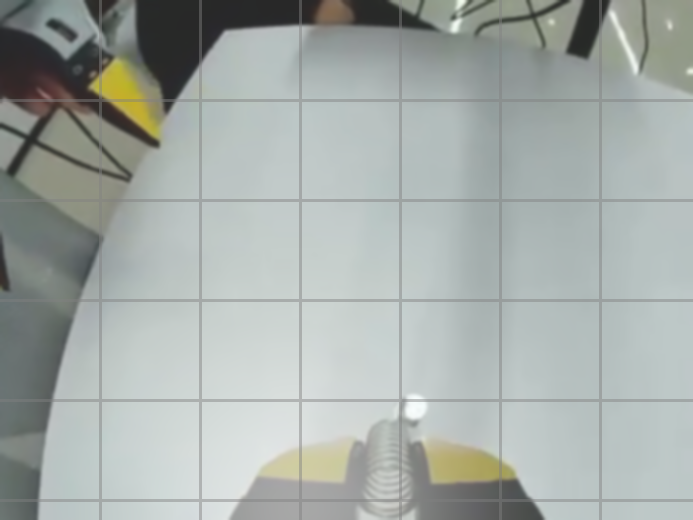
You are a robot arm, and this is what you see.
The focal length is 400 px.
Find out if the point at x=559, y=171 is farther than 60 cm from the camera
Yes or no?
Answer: No
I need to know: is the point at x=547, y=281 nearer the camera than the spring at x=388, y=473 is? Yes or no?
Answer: No
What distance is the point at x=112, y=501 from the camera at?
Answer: 19.9 cm
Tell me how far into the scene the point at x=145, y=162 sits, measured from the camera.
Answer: 31.8 cm
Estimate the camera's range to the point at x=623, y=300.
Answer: 22.3 cm
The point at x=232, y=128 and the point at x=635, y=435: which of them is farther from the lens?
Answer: The point at x=232, y=128
